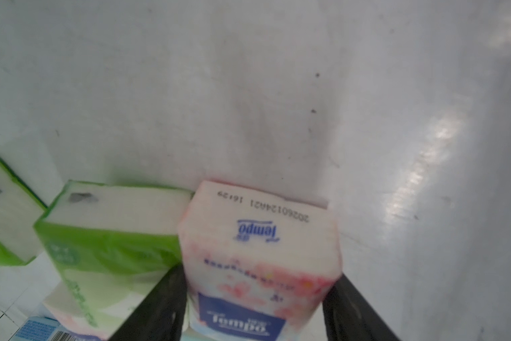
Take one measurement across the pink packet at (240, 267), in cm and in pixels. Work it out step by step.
Actual size ≈ 5.1 cm
Endpoints: (182, 252), (329, 290)
Size in pixels = √((329 − 182)² + (290 − 252)²) = 152 px
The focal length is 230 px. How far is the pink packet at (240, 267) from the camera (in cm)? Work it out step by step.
Depth = focal length × actual size ÷ size in pixels = 230 × 5.1 ÷ 152 = 7.7 cm
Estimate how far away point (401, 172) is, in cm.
7.3
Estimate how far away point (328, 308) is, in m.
0.09
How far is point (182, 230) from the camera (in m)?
0.07
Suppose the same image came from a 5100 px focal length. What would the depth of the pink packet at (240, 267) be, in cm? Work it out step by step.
Depth = focal length × actual size ÷ size in pixels = 5100 × 5.1 ÷ 152 = 171.1 cm
